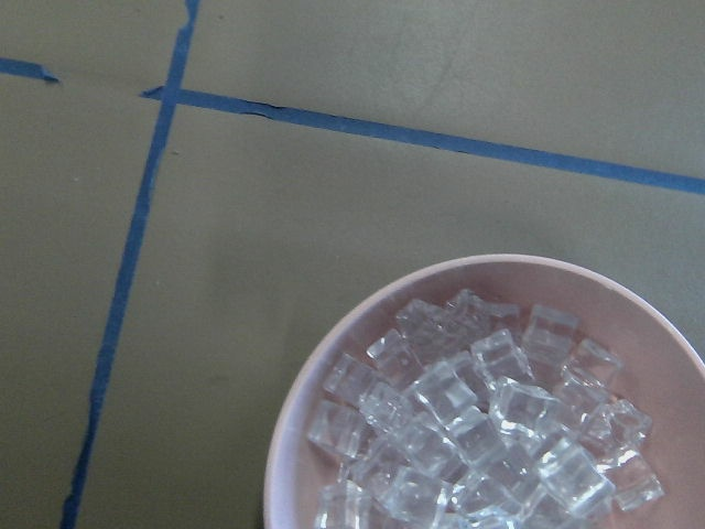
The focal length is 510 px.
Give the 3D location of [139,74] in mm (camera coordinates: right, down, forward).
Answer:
(-133, -117, 317)

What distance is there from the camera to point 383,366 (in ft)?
0.82

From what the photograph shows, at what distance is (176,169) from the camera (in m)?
0.31

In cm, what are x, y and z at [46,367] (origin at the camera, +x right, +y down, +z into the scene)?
(-18.0, 6.1, 29.8)

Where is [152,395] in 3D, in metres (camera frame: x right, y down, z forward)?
(-0.117, 0.077, 0.296)

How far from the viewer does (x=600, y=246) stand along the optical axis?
304 millimetres

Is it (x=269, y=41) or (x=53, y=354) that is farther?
(x=269, y=41)

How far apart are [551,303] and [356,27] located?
0.678 feet

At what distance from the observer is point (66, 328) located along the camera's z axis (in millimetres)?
300

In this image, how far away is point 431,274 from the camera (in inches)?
9.63

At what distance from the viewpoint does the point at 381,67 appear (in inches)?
12.50

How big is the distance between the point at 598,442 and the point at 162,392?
0.769ft

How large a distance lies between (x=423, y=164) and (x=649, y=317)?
0.503 feet

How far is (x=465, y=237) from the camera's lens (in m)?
0.30

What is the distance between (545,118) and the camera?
31.4 centimetres

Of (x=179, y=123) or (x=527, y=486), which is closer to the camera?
(x=527, y=486)

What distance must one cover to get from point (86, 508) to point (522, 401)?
248 millimetres

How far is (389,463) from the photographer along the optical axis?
240 mm

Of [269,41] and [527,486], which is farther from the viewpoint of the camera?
[269,41]

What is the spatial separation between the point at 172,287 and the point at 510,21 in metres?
0.27

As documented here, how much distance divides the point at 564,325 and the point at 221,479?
20.5 centimetres
